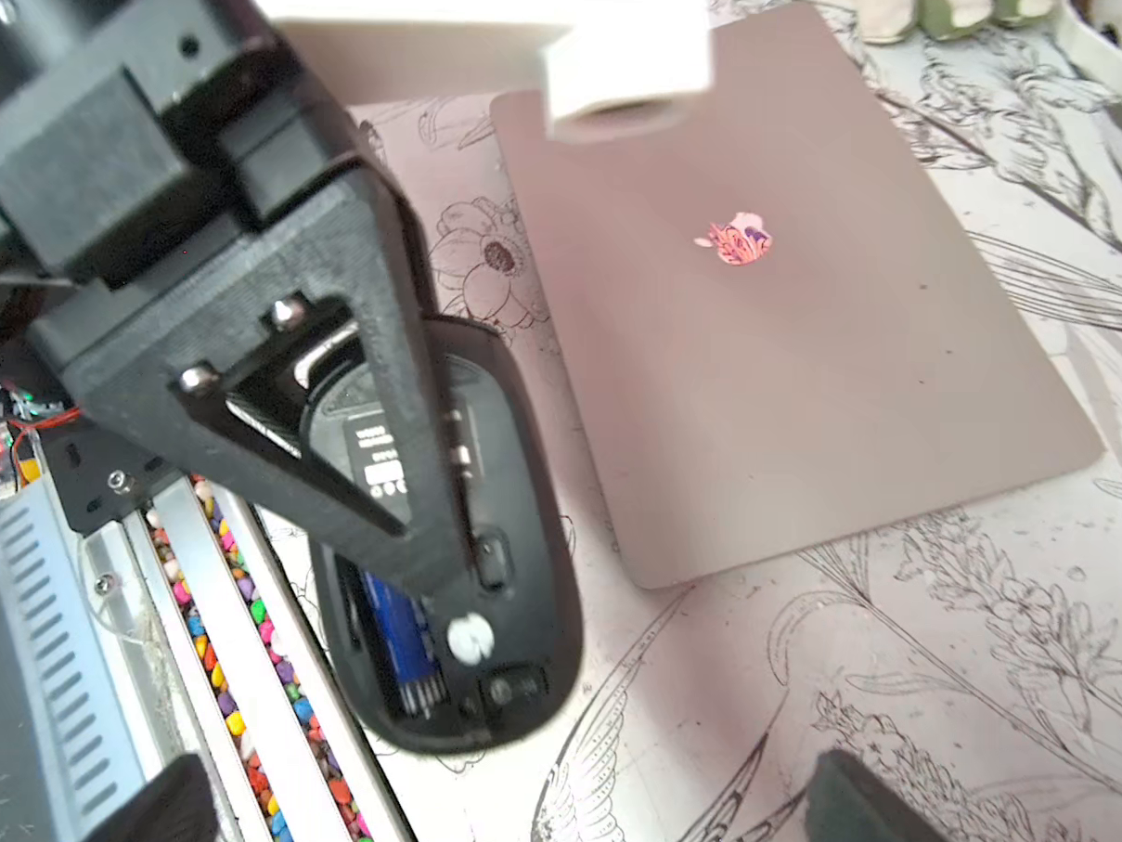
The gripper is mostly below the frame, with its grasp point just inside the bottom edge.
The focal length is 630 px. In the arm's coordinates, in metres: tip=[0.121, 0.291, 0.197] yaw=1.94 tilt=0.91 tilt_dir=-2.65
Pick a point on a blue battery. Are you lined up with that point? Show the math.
Blue battery: at (397, 613)
Spot straight below the gripper: (582, 766)
Gap right in the image ~ -0.034 m
Gap up in the image ~ 0.032 m
Image right, in the arm's axes = (cos(yaw), sin(yaw)) = (cos(1.94), sin(1.94)) = (-0.361, 0.933)
Image up, in the arm's axes = (-sin(yaw), cos(yaw)) = (-0.933, -0.361)
Move = gap right * image right + gap up * image up = -0.034 * (-0.361, 0.933) + 0.032 * (-0.933, -0.361) = (-0.018, -0.043) m
New position = tip + move = (0.121, 0.291) + (-0.018, -0.043) = (0.103, 0.248) m
Distance to move = sqrt((-0.018)**2 + (-0.043)**2) = 0.047 m
Lined up (within 0.02 m)? 0.047 >= 0.02, so no
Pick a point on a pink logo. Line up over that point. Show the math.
Pink logo: at (743, 241)
Spot straight below the gripper: (582, 766)
Gap right in the image ~ 0.102 m
Gap up in the image ~ 0.246 m
Image right, in the arm's axes = (cos(yaw), sin(yaw)) = (cos(1.94), sin(1.94)) = (-0.361, 0.933)
Image up, in the arm's axes = (-sin(yaw), cos(yaw)) = (-0.933, -0.361)
Move = gap right * image right + gap up * image up = 0.102 * (-0.361, 0.933) + 0.246 * (-0.933, -0.361) = (-0.266, 0.006) m
New position = tip + move = (0.121, 0.291) + (-0.266, 0.006) = (-0.145, 0.297) m
Distance to move = sqrt((-0.266)**2 + 0.006**2) = 0.266 m
Lined up before moving (within 0.02 m)? 0.266 >= 0.02, so no
